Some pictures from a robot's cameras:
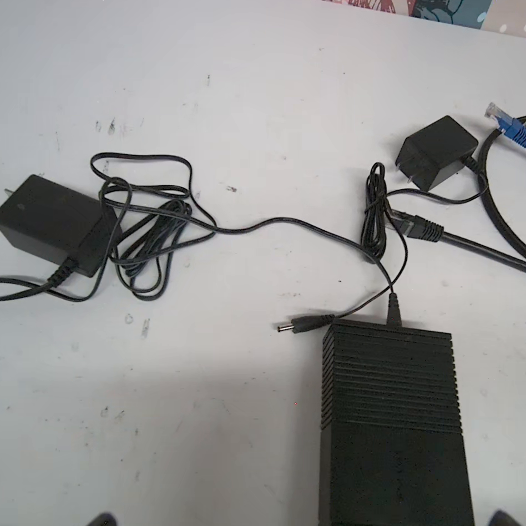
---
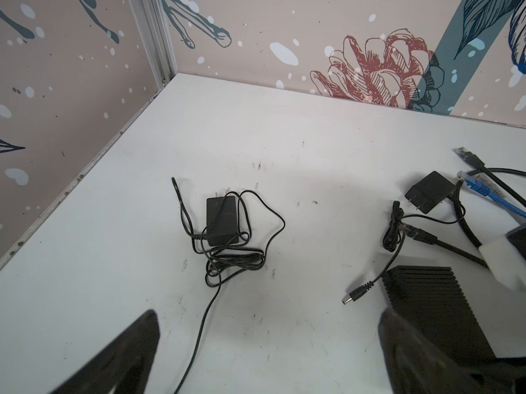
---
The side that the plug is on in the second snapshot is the right.
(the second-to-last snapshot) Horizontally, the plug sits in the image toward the left.
